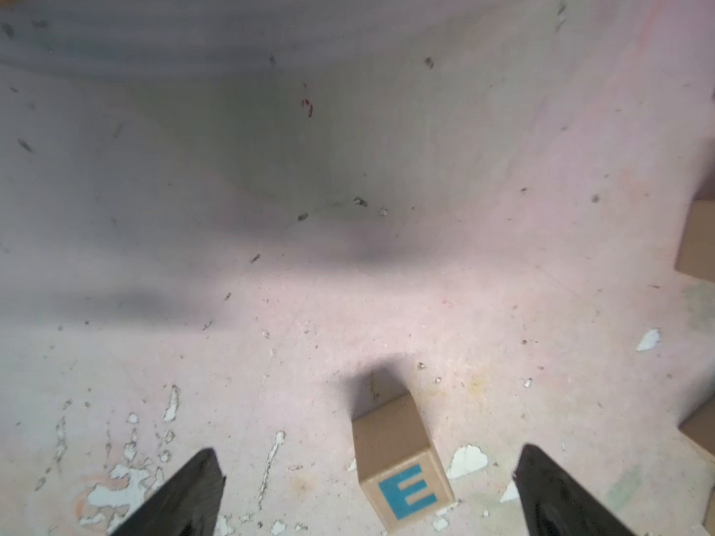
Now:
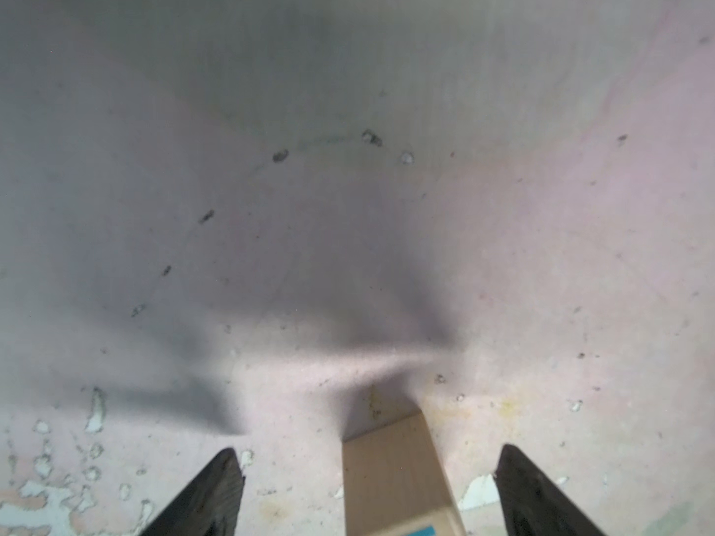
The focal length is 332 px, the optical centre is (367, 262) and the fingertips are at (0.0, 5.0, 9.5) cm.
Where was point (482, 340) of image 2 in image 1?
[449, 334]
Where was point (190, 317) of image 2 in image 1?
[242, 328]
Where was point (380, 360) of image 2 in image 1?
[376, 353]
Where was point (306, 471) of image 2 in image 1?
[325, 448]
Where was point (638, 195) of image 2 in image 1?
[542, 224]
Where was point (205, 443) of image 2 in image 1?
[250, 427]
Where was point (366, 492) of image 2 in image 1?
[370, 458]
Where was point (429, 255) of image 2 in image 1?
[404, 274]
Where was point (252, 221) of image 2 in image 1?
[284, 259]
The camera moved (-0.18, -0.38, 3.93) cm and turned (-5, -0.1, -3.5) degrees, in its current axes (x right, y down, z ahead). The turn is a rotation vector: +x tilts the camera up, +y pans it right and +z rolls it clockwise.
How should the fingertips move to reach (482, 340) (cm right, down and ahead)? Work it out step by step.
In image 1: (449, 334)
Lens distortion: small
With the camera's turn undone = (449, 334) rotated by (5, 0.1, 3.5) degrees = (445, 309)
Parallax in x = 445 - 482 = -37 px
Pixels from centre = 445 - 367 = 78 px
Depth = (focal length * move right - pixels from centre * move ahead) / parallax = (332 * (-0.18) - 78 * 3.93) / (-37) = (-59.76 - 306.54) / (-37) = -366.3 / (-37) = 9.9 cm
Right of the camera = (x - centre x) * depth / focal length = (482 - 367) * 9.9 / 332 = 3.4 cm
Down from the camera = (y - centre y) * depth / focal length = (340 - 262) * 9.9 / 332 = 2.3 cm
Offset = (right, down, depth) - fingertips = (3.4, 2.3, 9.9) - (0.0, 5.0, 9.5) = (3.4, -2.7, 0.4) cm
If I closed now, would that point be between the fingertips? no
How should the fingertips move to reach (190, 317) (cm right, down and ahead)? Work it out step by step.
In image 1: (242, 328)
Lens distortion: small
With the camera's turn undone = (242, 328) rotated by (5, 0.1, 3.5) degrees = (241, 291)
Parallax in x = 241 - 190 = 51 px
Pixels from centre = 241 - 367 = -126 px
Depth = (focal length * move right - pixels from centre * move ahead) / parallax = (332 * (-0.18) - (-126) * 3.93) / 51 = (-59.76 - (-495.18)) / 51 = 435.42 / 51 = 8.5 cm
Right of the camera = (x - centre x) * depth / focal length = (190 - 367) * 8.5 / 332 = -4.5 cm
Down from the camera = (y - centre y) * depth / focal length = (317 - 262) * 8.5 / 332 = 1.4 cm
Offset = (right, down, depth) - fingertips = (-4.5, 1.4, 8.5) - (0.0, 5.0, 9.5) = (-4.5, -3.6, -1.0) cm
If I closed now, would that point be between the fingertips? no
